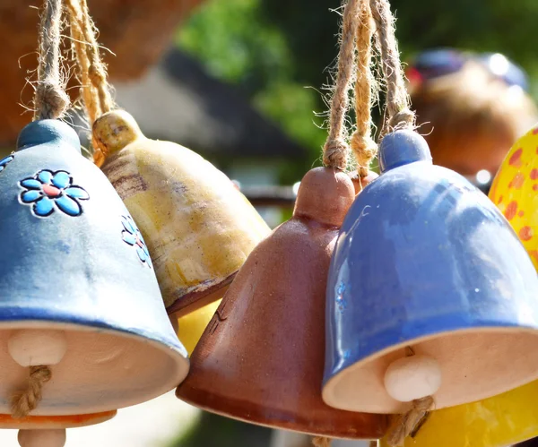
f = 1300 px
Prompt: I'm curious how wide the brown terracotta bell seen at (279, 326) is. (Unit: centimeters)
Response: Approx. 7.0 cm

Prompt: I'm curious how wide the twine cord seen at (30, 392) is. (Unit: centimeters)
Response: Approx. 0.6 cm

Prompt: Which object is physically larger, the bell top loop seen at (48, 134) or the bell rim seen at (282, 423)?
Response: The bell rim

Prompt: How much distance lies between the bell top loop seen at (48, 134) and the yellow ceramic bell seen at (179, 210), point to point? (Unit: centimeters)
Response: Approx. 6.0 cm

